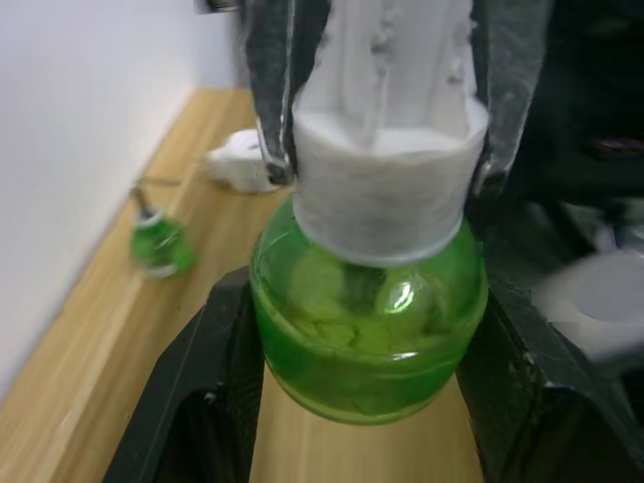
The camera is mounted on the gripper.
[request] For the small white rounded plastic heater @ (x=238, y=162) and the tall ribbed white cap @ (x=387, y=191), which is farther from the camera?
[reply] small white rounded plastic heater
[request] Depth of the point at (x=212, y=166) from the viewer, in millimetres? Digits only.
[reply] 373
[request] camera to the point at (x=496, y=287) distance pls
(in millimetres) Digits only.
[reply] 72
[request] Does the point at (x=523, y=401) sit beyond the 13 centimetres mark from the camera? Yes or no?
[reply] No.
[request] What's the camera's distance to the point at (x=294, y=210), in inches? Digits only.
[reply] 2.5
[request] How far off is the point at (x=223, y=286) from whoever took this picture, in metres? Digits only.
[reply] 0.076
